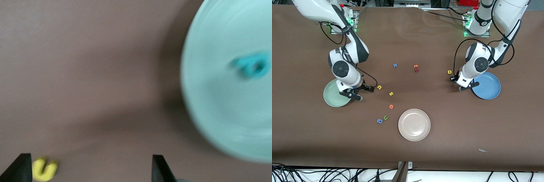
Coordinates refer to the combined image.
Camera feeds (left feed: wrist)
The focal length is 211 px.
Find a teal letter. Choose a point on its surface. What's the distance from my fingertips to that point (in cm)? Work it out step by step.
Where the fingertips would meet: at (93, 160), depth ≈ 16.4 cm
Teal letter: at (252, 66), depth ≈ 20.6 cm
Forward = object depth - fingertip depth = 20.6 - 16.4 = 4.2 cm
Right of the fingertips ≈ 15.4 cm
Down from the fingertips ≈ -7.6 cm
Straight-line distance = √(forward² + right² + down²) = √(4.2² + 15.4² + (-7.6)²) = 17.7 cm
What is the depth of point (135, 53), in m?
0.210
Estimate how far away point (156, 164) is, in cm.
13.2
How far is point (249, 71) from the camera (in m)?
0.205
